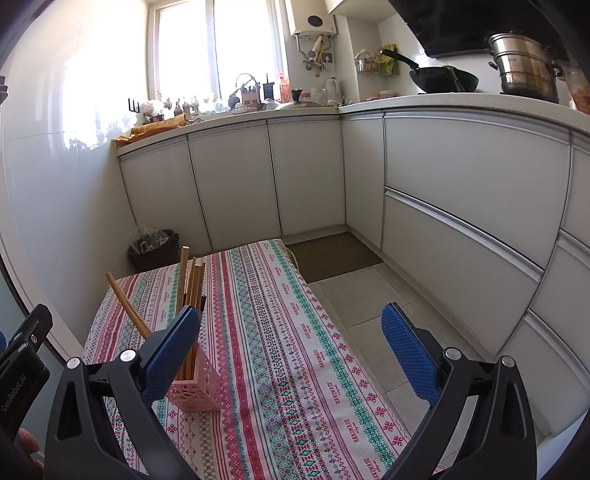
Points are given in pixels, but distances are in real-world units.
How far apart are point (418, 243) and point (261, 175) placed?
80.0 cm

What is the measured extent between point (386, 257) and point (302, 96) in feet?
3.517

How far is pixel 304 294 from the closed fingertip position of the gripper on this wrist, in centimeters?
38.4

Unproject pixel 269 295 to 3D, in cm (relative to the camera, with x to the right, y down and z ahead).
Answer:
(-5.0, 11.7, 51.3)

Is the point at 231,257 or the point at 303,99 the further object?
the point at 303,99

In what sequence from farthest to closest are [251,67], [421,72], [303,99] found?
[251,67]
[303,99]
[421,72]

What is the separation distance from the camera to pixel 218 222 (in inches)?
45.57

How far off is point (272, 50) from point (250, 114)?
0.962 metres

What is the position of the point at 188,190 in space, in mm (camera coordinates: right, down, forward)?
(-513, -270, 1044)

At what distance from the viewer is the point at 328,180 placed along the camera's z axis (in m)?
1.212

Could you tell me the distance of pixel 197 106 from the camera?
1.333m

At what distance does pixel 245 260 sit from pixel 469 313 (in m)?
0.733

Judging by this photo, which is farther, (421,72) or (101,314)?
(421,72)

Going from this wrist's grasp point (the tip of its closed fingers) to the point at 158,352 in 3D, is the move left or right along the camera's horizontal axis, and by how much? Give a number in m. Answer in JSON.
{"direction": "left", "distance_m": 0.051}

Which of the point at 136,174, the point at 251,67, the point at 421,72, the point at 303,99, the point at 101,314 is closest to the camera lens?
the point at 101,314

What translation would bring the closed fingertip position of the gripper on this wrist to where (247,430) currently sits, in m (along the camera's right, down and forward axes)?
(-0.062, 0.227, 0.108)

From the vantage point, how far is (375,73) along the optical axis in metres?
1.148

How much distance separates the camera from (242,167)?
3.510 ft

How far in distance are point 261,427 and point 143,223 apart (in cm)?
115.8

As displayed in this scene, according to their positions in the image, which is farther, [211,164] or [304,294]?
[211,164]

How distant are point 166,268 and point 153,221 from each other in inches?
22.09

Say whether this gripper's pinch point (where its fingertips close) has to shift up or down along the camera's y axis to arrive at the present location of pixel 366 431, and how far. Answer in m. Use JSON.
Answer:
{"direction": "down", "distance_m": 0.215}

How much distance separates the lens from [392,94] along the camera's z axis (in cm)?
118.5

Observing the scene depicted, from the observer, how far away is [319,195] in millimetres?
1242

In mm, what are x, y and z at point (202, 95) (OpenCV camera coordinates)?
(-663, -1116, 1338)

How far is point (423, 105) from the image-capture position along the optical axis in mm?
517

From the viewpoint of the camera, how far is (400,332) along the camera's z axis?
0.088 metres
